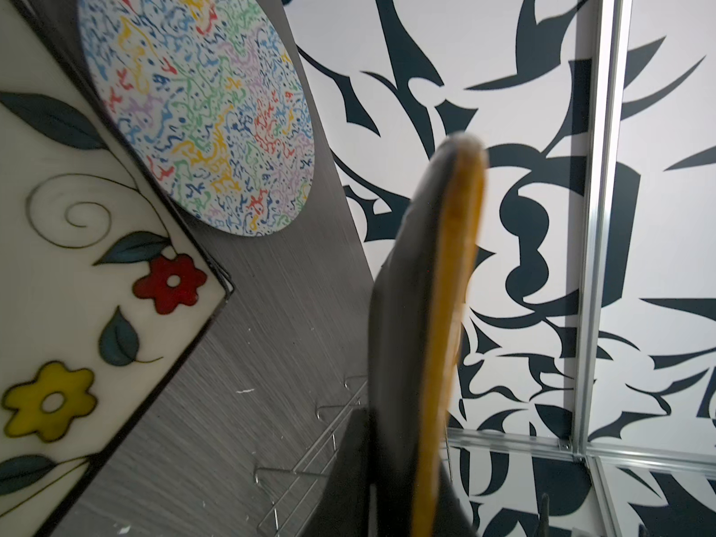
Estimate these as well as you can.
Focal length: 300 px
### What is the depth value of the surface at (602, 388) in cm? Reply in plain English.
The surface at (602, 388) lies at roughly 64.9 cm from the camera.

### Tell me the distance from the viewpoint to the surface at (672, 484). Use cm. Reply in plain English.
The z-distance from the camera to the surface at (672, 484) is 66.3 cm.

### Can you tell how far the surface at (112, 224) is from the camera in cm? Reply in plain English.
The image puts the surface at (112, 224) at a depth of 19.5 cm.

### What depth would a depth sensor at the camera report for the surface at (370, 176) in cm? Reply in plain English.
The surface at (370, 176) has a depth from the camera of 54.9 cm.

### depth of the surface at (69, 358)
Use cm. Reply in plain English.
From where the picture was taken, the surface at (69, 358) is about 17.6 cm away.

